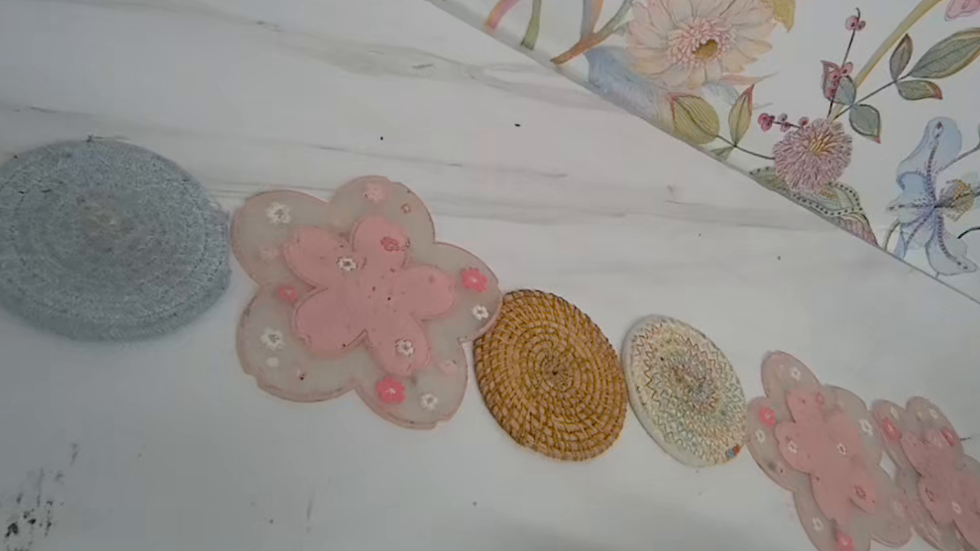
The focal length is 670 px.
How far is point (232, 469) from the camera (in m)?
0.293
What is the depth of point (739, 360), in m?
0.514
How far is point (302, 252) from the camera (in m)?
0.368
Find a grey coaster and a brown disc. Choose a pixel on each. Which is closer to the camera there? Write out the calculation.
Grey coaster: at (91, 226), depth ≈ 31.5 cm
Brown disc: at (548, 367), depth ≈ 40.9 cm
Compare the depths: 31.5 < 40.9
Closer: grey coaster
